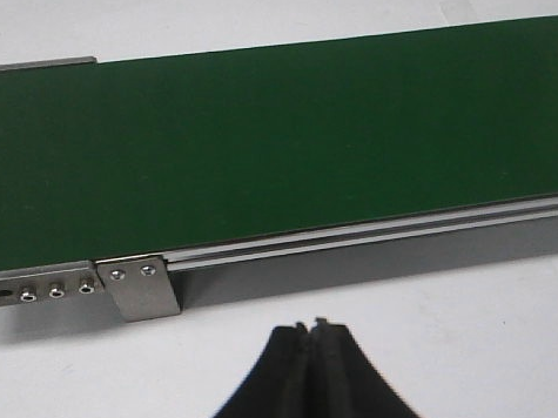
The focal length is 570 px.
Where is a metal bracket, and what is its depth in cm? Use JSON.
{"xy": [136, 281], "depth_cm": 31.6}
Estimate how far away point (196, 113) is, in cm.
35.6
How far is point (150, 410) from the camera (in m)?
0.328
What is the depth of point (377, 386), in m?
0.091
